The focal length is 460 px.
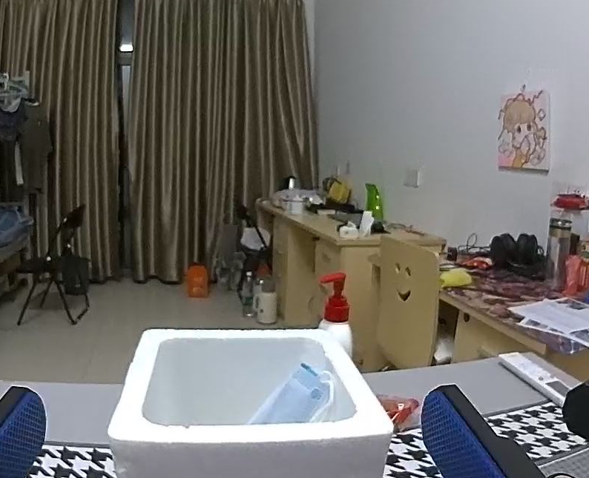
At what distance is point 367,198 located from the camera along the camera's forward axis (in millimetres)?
2924

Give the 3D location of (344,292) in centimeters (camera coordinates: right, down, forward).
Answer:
(22.5, 23.6, 202.5)

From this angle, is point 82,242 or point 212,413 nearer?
point 212,413

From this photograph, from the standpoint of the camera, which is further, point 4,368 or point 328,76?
point 328,76

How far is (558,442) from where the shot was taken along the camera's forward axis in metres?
0.482

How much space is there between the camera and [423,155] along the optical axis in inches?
93.81

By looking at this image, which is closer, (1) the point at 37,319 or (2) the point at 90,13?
(1) the point at 37,319

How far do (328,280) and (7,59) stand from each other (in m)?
4.057

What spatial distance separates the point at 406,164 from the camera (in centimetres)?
255.3

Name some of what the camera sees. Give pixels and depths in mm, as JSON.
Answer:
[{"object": "face mask", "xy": [296, 396], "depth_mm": 361}]

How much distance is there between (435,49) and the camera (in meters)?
2.158

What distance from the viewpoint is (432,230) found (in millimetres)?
2316

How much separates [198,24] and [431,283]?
3.338 m

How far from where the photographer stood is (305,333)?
1.372ft

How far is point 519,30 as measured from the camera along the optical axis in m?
1.541

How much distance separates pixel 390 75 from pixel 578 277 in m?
1.869

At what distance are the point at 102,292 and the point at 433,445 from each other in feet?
12.214

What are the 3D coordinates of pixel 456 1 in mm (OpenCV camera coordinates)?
(822, -1150, 1916)
